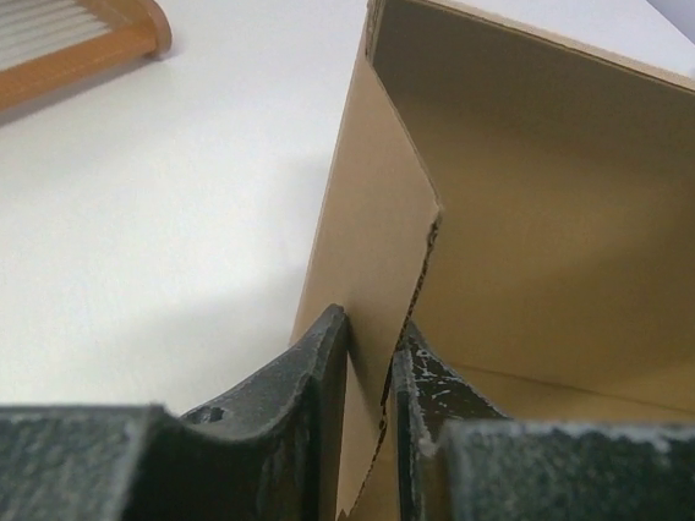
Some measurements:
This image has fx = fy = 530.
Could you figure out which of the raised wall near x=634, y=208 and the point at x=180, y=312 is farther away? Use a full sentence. Comparing the raised wall near x=634, y=208 with the point at x=180, y=312, the object at greater depth is the point at x=180, y=312.
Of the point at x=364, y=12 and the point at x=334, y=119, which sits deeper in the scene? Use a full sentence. Seen from the camera, of the point at x=364, y=12 and the point at x=334, y=119 the further one is the point at x=364, y=12.
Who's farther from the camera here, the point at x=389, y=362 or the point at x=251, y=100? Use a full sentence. Depth comparison of the point at x=389, y=362 and the point at x=251, y=100: the farther is the point at x=251, y=100.
